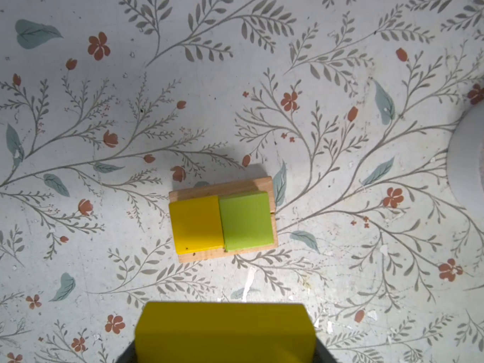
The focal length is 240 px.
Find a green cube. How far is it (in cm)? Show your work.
Pixel: (246, 220)
Edge pixels: (222, 225), (271, 218)
Apparent span = √((271 - 222)² + (225 - 218)²) = 49 px
Actual span ≈ 3.0 cm
Depth = focal length × actual span / apparent span = 240 × 3.0 / 49 = 14.7 cm
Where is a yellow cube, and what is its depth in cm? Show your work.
Pixel: (196, 224)
Edge pixels: (172, 230), (221, 223)
Apparent span = √((221 - 172)² + (230 - 223)²) = 49 px
Actual span ≈ 3.0 cm
Depth = focal length × actual span / apparent span = 240 × 3.0 / 49 = 14.7 cm
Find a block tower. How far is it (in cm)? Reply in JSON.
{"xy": [222, 220], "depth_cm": 14.4}
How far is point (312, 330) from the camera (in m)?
0.082
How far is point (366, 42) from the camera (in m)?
0.172
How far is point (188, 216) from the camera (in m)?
0.144
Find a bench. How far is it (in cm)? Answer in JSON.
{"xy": [31, 218], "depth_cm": 18.9}
